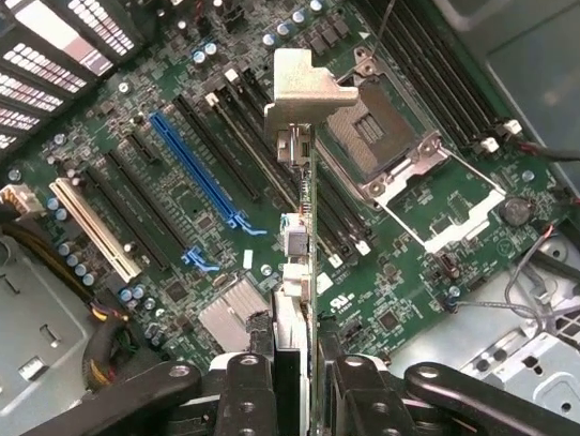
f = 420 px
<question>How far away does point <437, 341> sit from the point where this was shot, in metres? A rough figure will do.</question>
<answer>0.34</answer>
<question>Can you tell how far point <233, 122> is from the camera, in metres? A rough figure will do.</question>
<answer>0.30</answer>
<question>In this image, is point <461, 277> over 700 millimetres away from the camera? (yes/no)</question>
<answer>No</answer>
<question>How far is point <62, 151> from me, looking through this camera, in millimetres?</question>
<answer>290</answer>
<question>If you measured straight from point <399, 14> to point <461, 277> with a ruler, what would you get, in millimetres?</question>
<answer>197</answer>
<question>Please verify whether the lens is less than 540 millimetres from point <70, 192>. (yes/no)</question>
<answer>Yes</answer>
